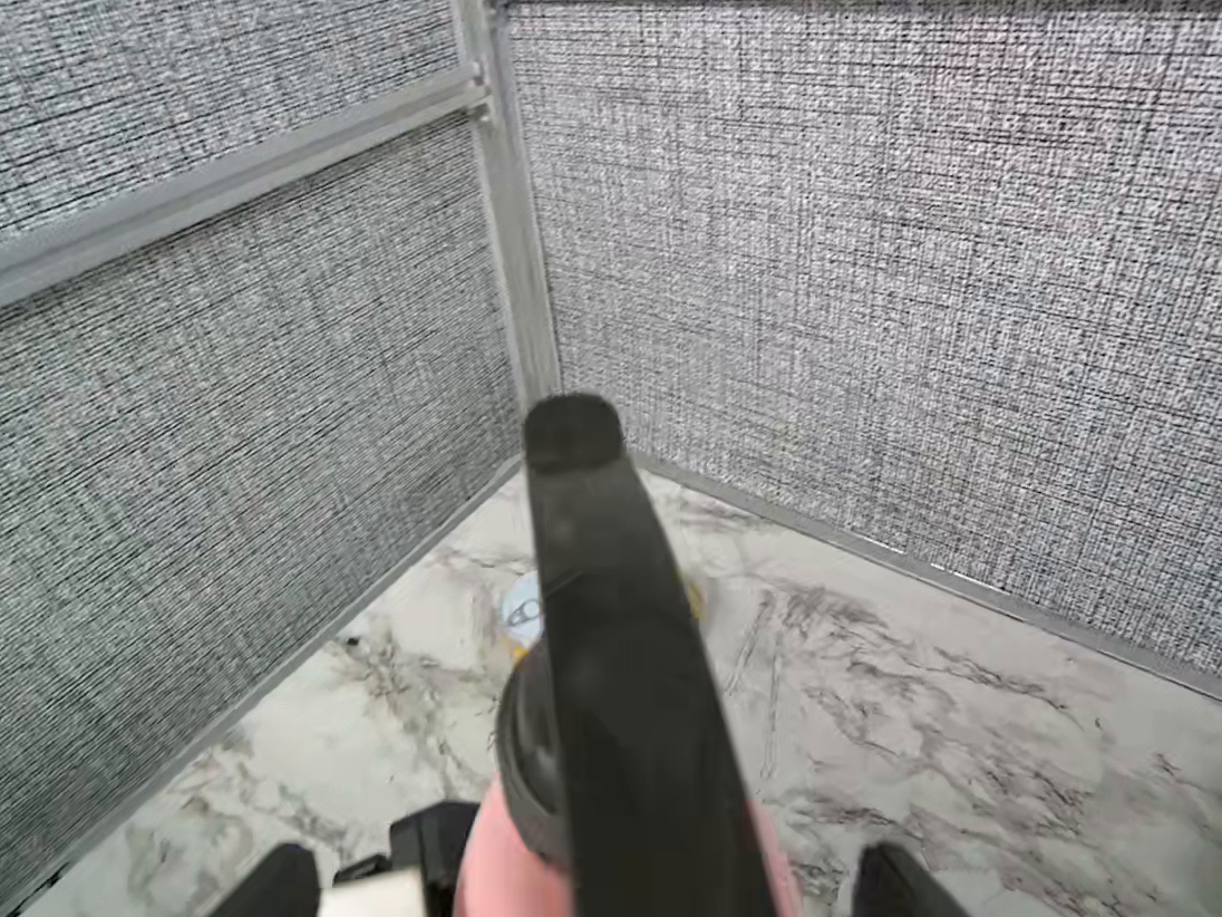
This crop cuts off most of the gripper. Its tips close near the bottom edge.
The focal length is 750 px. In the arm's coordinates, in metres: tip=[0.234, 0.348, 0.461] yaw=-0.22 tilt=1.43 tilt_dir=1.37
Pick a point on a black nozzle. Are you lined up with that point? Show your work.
Black nozzle: pixel (614, 685)
Where the gripper would land if it went straight down: (595, 893)
Gap right in the image ≈ 0.006 m
Gap up in the image ≈ -0.001 m
Image right, in the arm's axes = (cos(yaw), sin(yaw)) = (cos(-0.22), sin(-0.22)) = (0.976, -0.218)
Image up, in the arm's axes = (-sin(yaw), cos(yaw)) = (0.218, 0.976)
Move = gap right * image right + gap up * image up = 0.006 * (0.976, -0.218) + (-0.001) * (0.218, 0.976) = (0.006, -0.002) m
Target = tip + move = (0.234, 0.348) + (0.006, -0.002) = (0.240, 0.346) m
Length of the move = sqrt(0.006^2 + (-0.002)^2) = 0.006 m
Lined up (within 0.02 m)? 0.006 < 0.02, so yes
